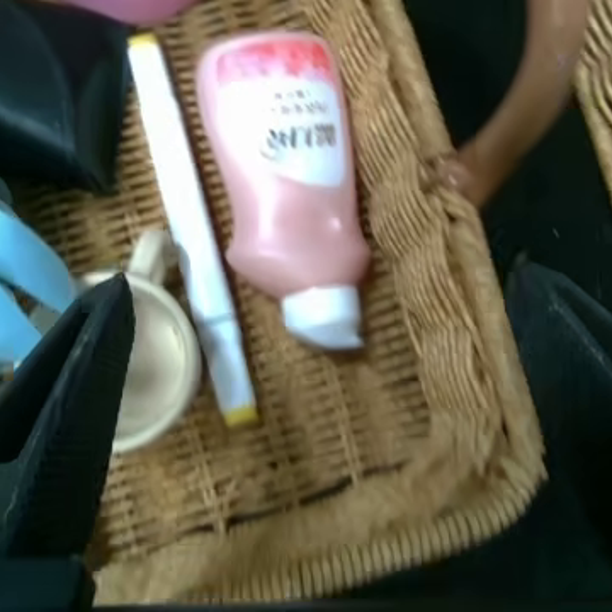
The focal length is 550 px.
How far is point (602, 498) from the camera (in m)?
0.091
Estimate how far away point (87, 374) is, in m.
0.088
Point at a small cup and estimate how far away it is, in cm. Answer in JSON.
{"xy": [150, 347], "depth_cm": 18.0}
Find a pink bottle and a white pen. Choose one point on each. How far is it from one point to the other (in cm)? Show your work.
Pink bottle: pixel (283, 162), depth ≈ 19.0 cm
White pen: pixel (187, 221), depth ≈ 20.5 cm
Gap in the image plane ≈ 4.0 cm
Depth gap = 20.5 - 19.0 = 1.5 cm
Total distance = √(gap in the image plane² + depth gap²) = √(4.0² + 1.5²) = 4.3 cm
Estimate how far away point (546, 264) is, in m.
0.233
